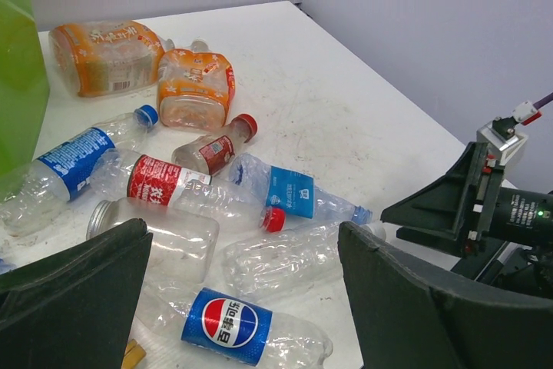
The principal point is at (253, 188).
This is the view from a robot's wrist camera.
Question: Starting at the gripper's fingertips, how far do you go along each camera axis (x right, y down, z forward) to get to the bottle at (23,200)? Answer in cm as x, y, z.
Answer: (-23.2, -0.5, 19.0)

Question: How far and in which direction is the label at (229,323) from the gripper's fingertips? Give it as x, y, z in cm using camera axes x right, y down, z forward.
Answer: (-1.7, 10.8, 15.9)

